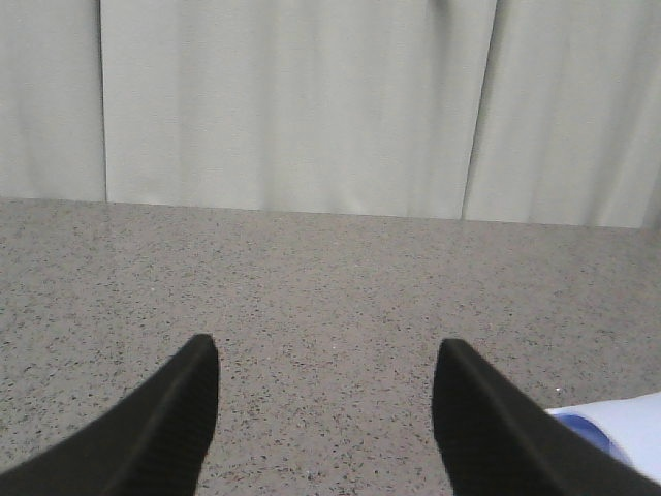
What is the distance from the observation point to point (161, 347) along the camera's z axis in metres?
0.365

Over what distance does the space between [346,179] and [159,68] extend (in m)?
0.241

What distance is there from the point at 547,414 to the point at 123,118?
547mm

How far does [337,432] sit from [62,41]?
454 mm

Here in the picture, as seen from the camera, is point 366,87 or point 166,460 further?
point 366,87

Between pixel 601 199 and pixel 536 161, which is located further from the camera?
pixel 601 199

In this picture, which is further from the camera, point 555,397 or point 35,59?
point 35,59

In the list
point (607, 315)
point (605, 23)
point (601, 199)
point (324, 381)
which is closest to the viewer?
point (324, 381)

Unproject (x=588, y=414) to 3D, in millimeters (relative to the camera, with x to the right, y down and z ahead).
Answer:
(137, 100, 275)

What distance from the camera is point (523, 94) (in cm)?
59.7

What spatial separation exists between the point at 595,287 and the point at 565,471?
20.18 inches

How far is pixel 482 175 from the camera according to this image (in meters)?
0.635

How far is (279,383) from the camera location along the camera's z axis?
344mm

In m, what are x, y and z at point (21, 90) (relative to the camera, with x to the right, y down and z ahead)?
(-0.313, -0.138, 0.519)

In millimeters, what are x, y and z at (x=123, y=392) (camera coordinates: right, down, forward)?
(-131, 104, 323)

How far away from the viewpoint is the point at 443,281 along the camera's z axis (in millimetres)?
498

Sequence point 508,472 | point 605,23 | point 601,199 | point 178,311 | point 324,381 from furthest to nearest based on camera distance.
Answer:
point 601,199
point 605,23
point 178,311
point 324,381
point 508,472

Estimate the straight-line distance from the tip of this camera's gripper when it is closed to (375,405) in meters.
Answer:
0.237

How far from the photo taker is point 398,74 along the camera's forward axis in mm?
570

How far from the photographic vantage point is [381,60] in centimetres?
56.4

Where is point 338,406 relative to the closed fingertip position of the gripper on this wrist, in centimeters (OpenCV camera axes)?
(0.5, 8.3, 21.5)

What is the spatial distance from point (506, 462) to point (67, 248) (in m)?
0.487

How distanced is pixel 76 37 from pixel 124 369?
1.142ft

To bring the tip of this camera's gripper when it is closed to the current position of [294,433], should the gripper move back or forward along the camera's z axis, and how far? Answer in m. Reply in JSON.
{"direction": "forward", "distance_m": 0.191}

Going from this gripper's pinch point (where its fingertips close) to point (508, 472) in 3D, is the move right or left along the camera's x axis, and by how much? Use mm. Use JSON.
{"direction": "right", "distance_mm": 26}

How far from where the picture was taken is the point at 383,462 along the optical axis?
0.295 m

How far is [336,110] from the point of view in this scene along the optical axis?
0.590 meters
